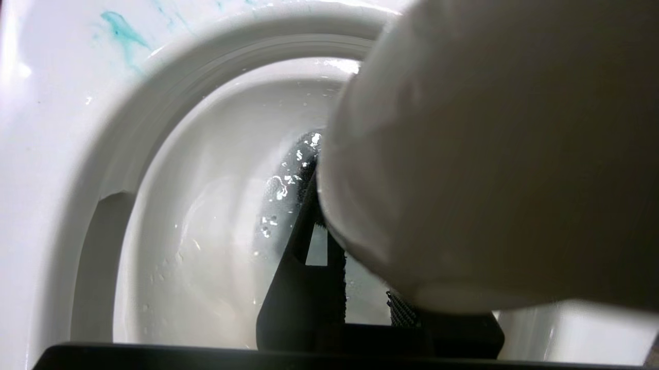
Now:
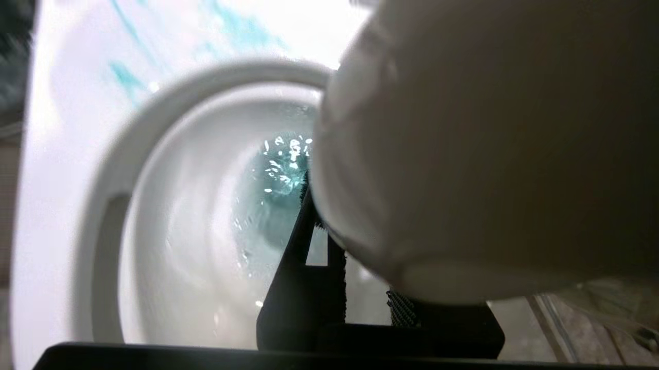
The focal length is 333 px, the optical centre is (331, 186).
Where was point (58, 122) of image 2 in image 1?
[34, 91]
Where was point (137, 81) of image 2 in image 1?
[138, 38]
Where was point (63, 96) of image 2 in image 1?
[40, 56]
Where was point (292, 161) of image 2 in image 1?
hidden
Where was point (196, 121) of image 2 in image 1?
[219, 102]
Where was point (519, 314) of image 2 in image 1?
hidden
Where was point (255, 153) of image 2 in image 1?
[288, 149]
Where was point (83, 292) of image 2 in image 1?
[60, 321]
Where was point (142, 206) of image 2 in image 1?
[147, 208]
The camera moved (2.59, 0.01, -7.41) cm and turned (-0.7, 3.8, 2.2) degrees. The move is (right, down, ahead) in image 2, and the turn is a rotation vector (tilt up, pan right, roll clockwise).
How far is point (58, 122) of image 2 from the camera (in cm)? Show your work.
Match in image 1: (34, 91)
Lens distortion: small
Without the rotation = (34, 91) rotated by (0.7, -3.8, -2.2) degrees = (-13, 93)
Disparity in x = -13 - 58 = -71 px
Pixels from centre = -13 - 331 = -344 px
Depth = (focal length * move right - pixels from centre * move ahead) / disparity = (333 * 2.59 - (-344) * (-7.41)) / (-71) = (862.47 - 2549.04) / (-71) = -1686.57 / (-71) = 23.8 cm
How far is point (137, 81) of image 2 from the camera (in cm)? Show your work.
Match in image 1: (138, 38)
Lens distortion: small
Without the rotation = (138, 38) rotated by (0.7, -3.8, -2.2) degrees = (100, 35)
Disparity in y = 35 - 81 = -46 px
Pixels from centre = 35 - 186 = -151 px
Depth = (focal length * move down - pixels from centre * move ahead) / disparity = (333 * 0.01 - (-151) * (-7.41)) / (-46) = (3.33 - 1118.91) / (-46) = -1115.58 / (-46) = 24.3 cm
